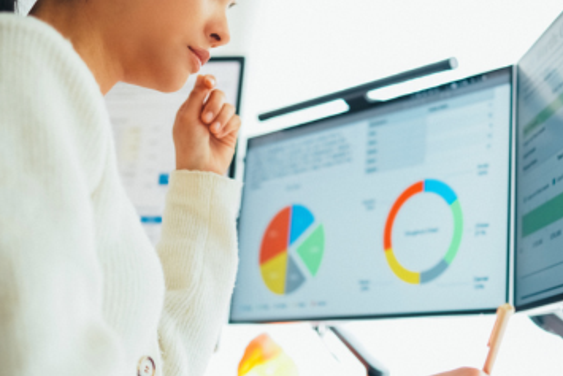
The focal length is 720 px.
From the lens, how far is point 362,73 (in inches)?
76.6

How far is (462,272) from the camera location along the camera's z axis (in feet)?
3.70

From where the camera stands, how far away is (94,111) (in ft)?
1.98

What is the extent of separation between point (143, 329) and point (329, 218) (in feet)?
2.33

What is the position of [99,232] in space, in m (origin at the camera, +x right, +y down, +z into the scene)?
(-0.16, 0.04, 0.66)

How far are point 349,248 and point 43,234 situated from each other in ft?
2.87

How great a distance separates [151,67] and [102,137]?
0.36 metres

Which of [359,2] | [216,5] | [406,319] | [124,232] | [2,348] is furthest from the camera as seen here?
[359,2]

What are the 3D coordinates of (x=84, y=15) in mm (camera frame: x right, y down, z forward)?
(-246, -217, 914)

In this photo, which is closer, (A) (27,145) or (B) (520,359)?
(A) (27,145)

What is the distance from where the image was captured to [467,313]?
1.10 m

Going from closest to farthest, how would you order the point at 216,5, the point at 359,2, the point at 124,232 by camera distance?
the point at 124,232 → the point at 216,5 → the point at 359,2

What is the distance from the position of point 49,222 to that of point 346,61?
157 centimetres

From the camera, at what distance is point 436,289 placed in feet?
3.80

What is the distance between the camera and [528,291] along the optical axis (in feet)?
3.29

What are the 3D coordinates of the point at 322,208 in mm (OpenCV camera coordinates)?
(81, 40, 1396)

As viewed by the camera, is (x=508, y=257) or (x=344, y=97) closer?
(x=508, y=257)

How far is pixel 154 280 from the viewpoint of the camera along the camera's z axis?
2.43ft

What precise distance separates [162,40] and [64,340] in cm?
53

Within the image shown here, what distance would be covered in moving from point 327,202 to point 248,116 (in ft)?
2.95

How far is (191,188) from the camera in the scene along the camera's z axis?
1117mm

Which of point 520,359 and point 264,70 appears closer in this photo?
point 520,359

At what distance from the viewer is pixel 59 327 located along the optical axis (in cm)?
48
